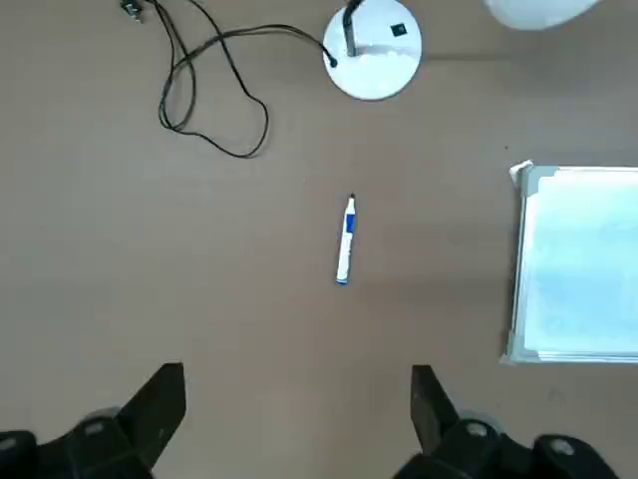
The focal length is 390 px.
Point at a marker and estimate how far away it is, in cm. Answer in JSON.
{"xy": [346, 241], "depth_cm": 58.4}
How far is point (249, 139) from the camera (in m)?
0.579
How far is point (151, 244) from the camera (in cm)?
60.2
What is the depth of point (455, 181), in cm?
57.5
